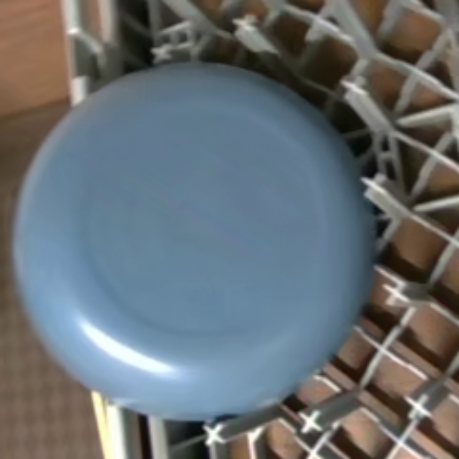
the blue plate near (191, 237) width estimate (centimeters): 17.8
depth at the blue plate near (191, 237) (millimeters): 301
